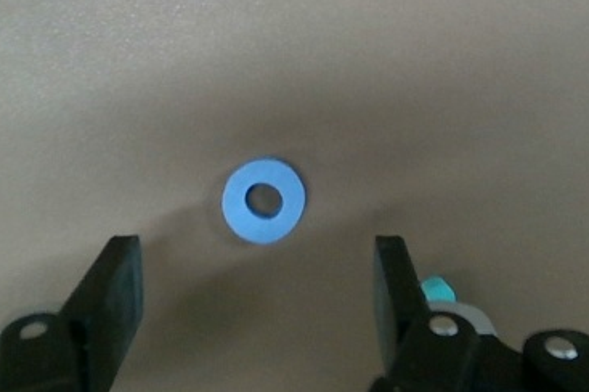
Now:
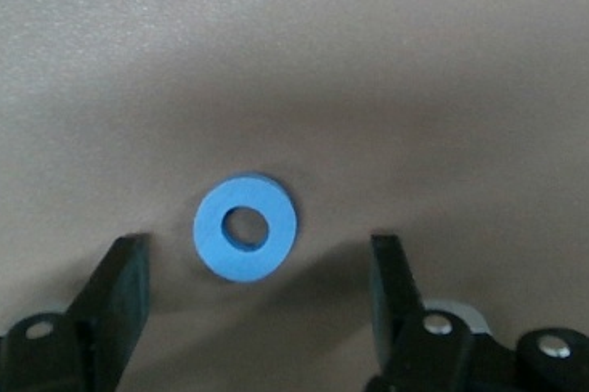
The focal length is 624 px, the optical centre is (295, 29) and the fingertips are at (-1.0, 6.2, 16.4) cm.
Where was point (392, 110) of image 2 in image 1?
[383, 107]
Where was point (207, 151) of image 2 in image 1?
[230, 139]
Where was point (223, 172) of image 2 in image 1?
[246, 156]
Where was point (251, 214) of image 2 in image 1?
[268, 189]
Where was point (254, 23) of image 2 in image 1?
[273, 35]
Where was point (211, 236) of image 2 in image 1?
[236, 207]
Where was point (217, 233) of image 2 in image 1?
[241, 204]
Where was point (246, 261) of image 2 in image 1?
[264, 226]
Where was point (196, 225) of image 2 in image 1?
[224, 198]
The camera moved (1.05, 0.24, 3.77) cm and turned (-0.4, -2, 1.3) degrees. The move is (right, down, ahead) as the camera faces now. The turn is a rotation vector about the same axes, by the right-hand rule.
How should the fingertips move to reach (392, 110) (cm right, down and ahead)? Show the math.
Match in image 1: (383, 107)
Lens distortion: small
Without the rotation = (383, 107) rotated by (0.4, 2, -1.3) degrees = (407, 101)
Shift in x = 407 − 392 = 15 px
Pixels from centre = 407 − 295 = 112 px
Depth = (focal length × move right − pixels from centre × move ahead) ÷ shift = (624 × 1.05 − 112 × 3.77) ÷ 15 = (655.2 − 422.24) ÷ 15 = 232.96 ÷ 15 = 15.5 cm
Right of the camera = (x − centre x) × depth ÷ focal length = (392 − 295) × 15.5 ÷ 624 = 2.4 cm
Down from the camera = (y − centre y) × depth ÷ focal length = (110 − 29) × 15.5 ÷ 624 = 2.0 cm
Offset = (right, down, depth) − fingertips = (2.4, 2.0, 15.5) − (-1.0, 6.2, 16.4) = (3.4, -4.2, -0.9) cm
Would closing now pinch that exact spot? no
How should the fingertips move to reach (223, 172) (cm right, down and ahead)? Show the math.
Match in image 1: (246, 156)
Lens distortion: small
Without the rotation = (246, 156) rotated by (0.4, 2, -1.3) degrees = (271, 152)
Shift in x = 271 − 223 = 48 px
Pixels from centre = 271 − 295 = -24 px
Depth = (focal length × move right − pixels from centre × move ahead) ÷ shift = (624 × 1.05 − (-24) × 3.77) ÷ 48 = (655.2 − (-90.48)) ÷ 48 = 745.68 ÷ 48 = 15.5 cm
Right of the camera = (x − centre x) × depth ÷ focal length = (223 − 295) × 15.5 ÷ 624 = -1.8 cm
Down from the camera = (y − centre y) × depth ÷ focal length = (172 − 29) × 15.5 ÷ 624 = 3.6 cm
Offset = (right, down, depth) − fingertips = (-1.8, 3.6, 15.5) − (-1.0, 6.2, 16.4) = (-0.8, -2.6, -0.9) cm
Would closing now pinch that exact spot? no
